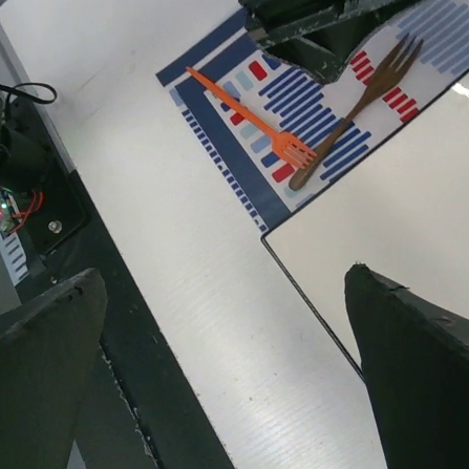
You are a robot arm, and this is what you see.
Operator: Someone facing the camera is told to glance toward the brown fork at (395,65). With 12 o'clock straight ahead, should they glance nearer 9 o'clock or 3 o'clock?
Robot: 9 o'clock
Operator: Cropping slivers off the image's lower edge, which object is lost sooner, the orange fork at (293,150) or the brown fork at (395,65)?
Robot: the orange fork
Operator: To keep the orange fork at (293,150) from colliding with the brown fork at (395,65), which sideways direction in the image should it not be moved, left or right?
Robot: right
